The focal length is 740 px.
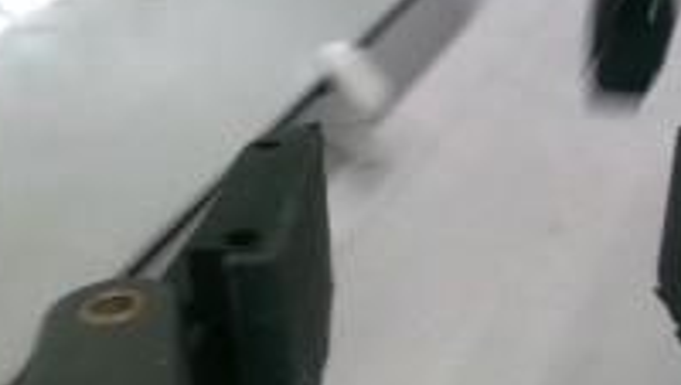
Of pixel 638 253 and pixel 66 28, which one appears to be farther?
pixel 638 253

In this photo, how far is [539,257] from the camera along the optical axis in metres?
0.215

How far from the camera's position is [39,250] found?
16.0 cm

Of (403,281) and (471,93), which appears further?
(471,93)

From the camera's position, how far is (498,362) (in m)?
0.192

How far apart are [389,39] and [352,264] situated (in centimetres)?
9.9

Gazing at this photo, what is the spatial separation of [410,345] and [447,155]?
7.1 centimetres

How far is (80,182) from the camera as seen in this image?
6.60 inches

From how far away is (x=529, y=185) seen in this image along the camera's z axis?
23.3 centimetres

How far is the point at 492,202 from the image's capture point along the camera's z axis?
227 mm

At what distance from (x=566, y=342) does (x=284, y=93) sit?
0.102 metres

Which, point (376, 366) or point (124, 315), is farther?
point (376, 366)

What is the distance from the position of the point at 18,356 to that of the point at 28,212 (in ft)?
0.094

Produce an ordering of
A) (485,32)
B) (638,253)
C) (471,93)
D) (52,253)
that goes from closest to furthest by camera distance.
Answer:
1. (52,253)
2. (638,253)
3. (471,93)
4. (485,32)

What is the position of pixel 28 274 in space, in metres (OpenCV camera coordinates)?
(-0.062, 0.017, 0.158)

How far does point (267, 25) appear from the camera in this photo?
205mm

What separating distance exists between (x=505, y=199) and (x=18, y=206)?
0.440ft

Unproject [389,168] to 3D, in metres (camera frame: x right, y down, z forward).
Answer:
(0.016, -0.007, 0.233)

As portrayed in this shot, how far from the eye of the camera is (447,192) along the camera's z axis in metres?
0.228

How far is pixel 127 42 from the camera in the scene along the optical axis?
0.181 metres

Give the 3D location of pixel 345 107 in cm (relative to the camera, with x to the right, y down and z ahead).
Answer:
(0.2, -2.4, 21.3)

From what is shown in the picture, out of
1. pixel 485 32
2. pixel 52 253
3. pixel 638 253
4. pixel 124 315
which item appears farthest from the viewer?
pixel 485 32

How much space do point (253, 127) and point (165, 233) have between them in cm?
3.7
